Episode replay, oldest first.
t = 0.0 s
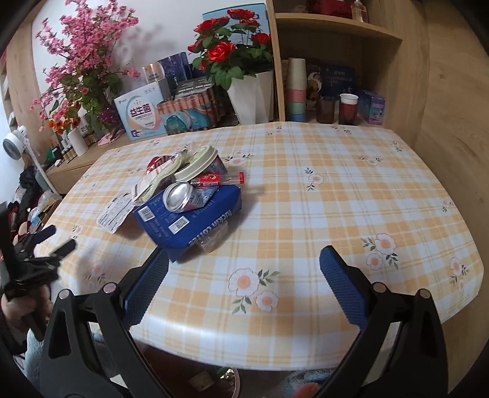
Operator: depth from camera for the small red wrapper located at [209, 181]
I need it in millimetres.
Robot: Around 289 millimeters.
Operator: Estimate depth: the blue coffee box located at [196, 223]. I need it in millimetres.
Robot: Around 250 millimeters.
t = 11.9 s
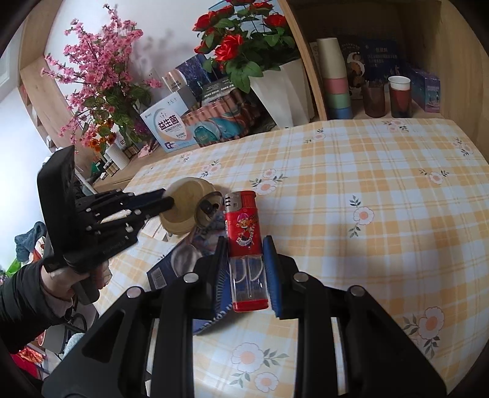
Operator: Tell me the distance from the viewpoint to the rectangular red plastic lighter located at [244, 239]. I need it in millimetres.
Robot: Around 123 millimeters.
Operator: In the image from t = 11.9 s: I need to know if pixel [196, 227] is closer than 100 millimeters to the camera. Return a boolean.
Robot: False
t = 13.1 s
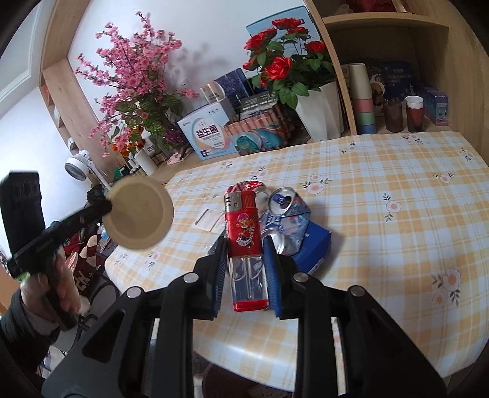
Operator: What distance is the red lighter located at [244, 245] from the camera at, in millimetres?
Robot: Around 122 millimeters.
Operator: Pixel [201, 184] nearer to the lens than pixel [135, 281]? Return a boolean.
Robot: False
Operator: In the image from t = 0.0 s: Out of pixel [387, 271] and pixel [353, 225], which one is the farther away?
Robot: Pixel [353, 225].
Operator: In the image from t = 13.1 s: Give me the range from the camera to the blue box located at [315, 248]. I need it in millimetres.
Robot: Around 247 millimeters.
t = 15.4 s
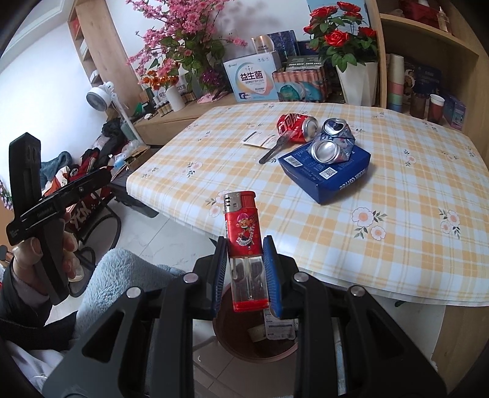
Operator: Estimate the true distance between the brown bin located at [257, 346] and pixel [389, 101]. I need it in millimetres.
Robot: Around 984 millimeters.
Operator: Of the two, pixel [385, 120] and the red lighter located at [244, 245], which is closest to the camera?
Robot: The red lighter located at [244, 245].
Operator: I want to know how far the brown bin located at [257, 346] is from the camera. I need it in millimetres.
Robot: Around 490 millimeters.
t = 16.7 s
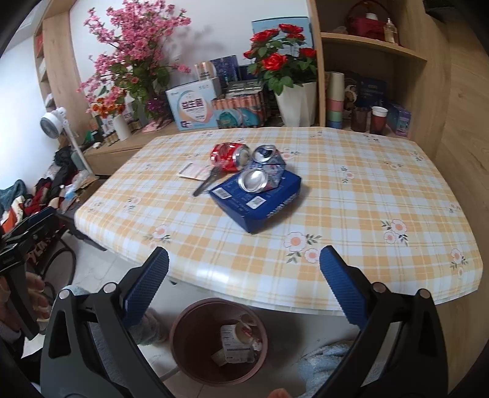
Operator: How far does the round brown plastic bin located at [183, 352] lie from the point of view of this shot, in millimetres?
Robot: Around 380 millimeters.
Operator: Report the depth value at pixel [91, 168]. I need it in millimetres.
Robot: Around 1406 millimeters.
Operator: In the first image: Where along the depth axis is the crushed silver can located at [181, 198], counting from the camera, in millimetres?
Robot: Around 266 millimeters.
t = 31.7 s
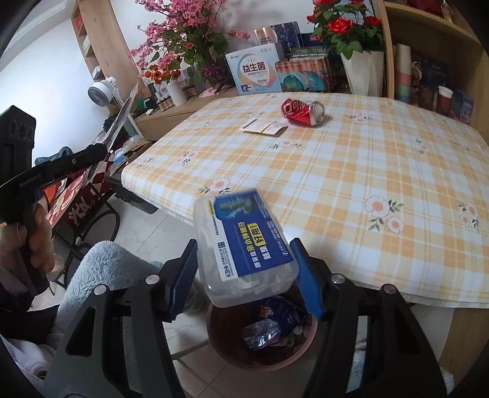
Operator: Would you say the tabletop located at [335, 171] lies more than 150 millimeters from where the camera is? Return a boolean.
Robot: True
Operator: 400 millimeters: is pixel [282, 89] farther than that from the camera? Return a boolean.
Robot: True
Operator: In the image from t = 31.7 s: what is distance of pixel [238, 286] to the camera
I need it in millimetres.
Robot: Around 88 millimeters.
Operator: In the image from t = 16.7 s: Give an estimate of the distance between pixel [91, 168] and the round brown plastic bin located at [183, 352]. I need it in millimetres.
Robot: Around 1853 millimeters.
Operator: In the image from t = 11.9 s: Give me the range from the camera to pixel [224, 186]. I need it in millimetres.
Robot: Around 397 millimeters.
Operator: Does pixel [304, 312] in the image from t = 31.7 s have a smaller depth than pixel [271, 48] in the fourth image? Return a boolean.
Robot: True
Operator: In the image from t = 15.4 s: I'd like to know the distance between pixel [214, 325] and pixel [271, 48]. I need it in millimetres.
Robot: Around 1118 millimeters.
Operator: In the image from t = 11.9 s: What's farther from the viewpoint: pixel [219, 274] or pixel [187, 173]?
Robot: Pixel [187, 173].
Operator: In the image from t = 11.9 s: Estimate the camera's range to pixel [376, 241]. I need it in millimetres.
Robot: Around 191 millimeters.
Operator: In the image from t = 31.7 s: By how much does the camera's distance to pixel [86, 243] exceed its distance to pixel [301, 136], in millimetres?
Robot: Around 789 millimeters.
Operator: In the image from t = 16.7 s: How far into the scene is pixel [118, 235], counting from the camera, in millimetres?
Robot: Around 380 millimeters.
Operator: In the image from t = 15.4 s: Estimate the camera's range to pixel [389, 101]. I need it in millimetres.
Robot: Around 472 millimeters.
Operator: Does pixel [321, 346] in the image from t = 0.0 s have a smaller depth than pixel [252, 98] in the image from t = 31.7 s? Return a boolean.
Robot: True
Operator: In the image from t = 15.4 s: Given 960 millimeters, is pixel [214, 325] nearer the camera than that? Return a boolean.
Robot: True
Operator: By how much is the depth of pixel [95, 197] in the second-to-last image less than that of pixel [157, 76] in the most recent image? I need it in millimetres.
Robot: 499 millimeters.
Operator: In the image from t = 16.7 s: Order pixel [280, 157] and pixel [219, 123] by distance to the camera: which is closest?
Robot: Pixel [280, 157].
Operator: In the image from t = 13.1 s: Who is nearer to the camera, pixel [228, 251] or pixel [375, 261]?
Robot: Pixel [228, 251].
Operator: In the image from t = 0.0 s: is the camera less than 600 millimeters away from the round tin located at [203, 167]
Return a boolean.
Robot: True
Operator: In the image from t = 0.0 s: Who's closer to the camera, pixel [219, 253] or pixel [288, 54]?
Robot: Pixel [219, 253].
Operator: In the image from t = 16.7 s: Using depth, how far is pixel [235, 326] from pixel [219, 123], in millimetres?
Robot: Around 824 millimeters.
